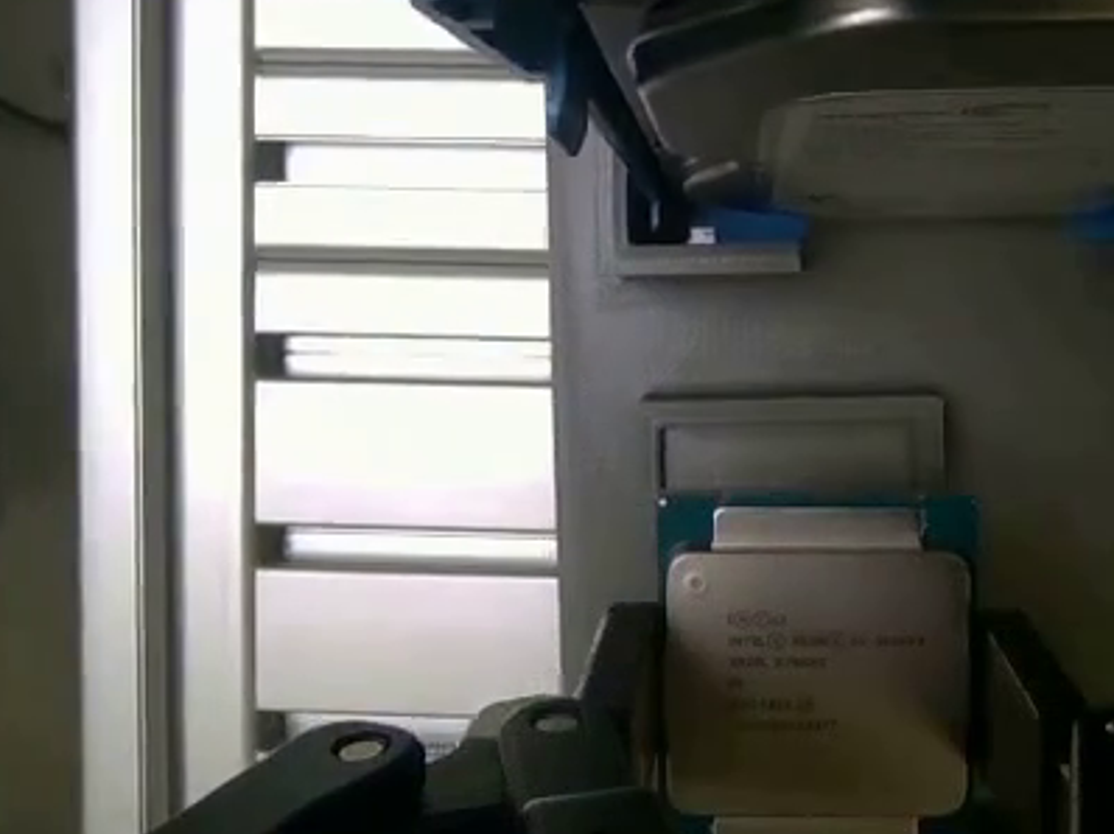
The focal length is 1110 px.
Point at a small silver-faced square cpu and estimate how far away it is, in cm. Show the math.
Pixel: (815, 673)
Edge pixels: (817, 552), (817, 815)
Apparent size = 815 − 552 = 263 px
True size ≈ 3.4 cm
Depth = focal length × true size ÷ apparent size = 1110 × 3.4 ÷ 263 = 14.3 cm
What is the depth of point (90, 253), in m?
0.226
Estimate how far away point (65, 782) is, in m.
1.080
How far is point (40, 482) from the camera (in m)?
1.058
